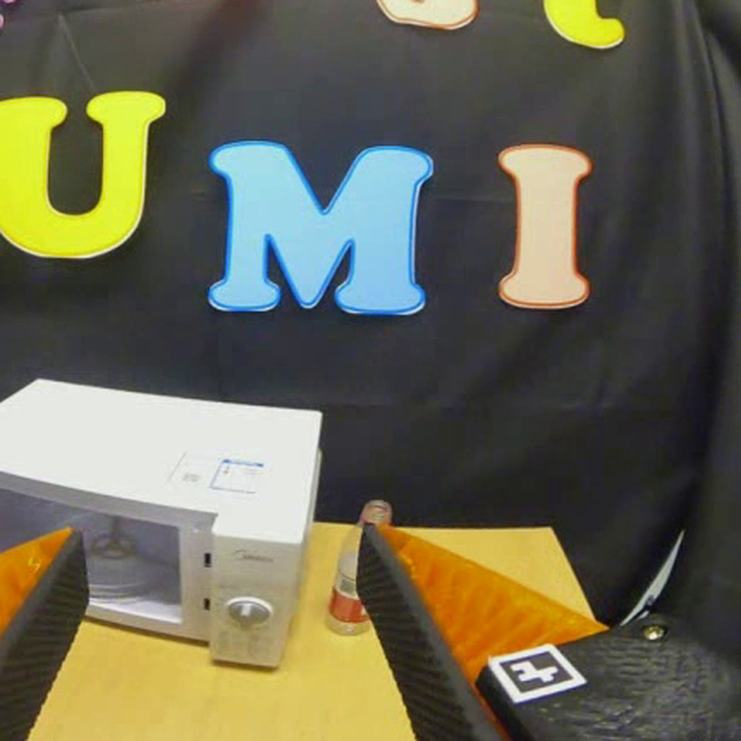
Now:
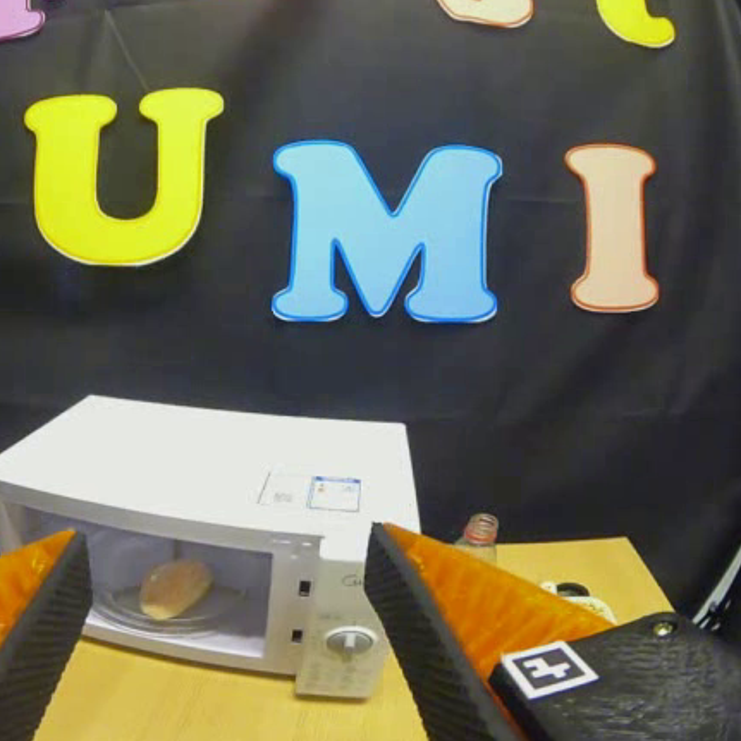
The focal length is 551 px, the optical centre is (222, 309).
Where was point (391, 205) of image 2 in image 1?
[322, 203]
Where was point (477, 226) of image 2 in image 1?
[406, 223]
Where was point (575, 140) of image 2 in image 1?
[510, 140]
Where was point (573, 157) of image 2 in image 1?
[507, 157]
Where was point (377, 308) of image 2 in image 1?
[308, 300]
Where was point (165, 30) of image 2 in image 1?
[114, 34]
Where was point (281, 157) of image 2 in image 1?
[218, 157]
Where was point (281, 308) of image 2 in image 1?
[217, 299]
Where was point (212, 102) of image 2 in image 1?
[155, 104]
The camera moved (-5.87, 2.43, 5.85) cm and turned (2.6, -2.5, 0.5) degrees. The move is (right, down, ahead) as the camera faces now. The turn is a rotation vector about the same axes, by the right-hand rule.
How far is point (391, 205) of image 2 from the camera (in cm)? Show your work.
Same point in image 1: (322, 203)
Lens distortion: too large to triangulate
Depth by eye: about 77.0 cm
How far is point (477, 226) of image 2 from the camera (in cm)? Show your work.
Same point in image 1: (406, 223)
Lens distortion: too large to triangulate
Depth by eye: about 74.6 cm
